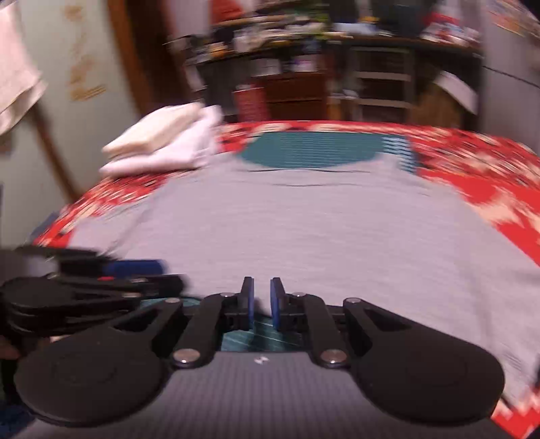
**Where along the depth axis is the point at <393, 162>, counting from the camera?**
Approximately 0.279 meters.

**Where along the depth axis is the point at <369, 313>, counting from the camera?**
Approximately 0.077 meters.

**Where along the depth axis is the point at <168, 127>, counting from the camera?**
Approximately 0.472 meters.

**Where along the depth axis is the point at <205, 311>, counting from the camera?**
Approximately 0.079 meters.

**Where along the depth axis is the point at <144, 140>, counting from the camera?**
Approximately 0.424 meters.

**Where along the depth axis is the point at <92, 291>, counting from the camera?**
Approximately 0.119 meters.

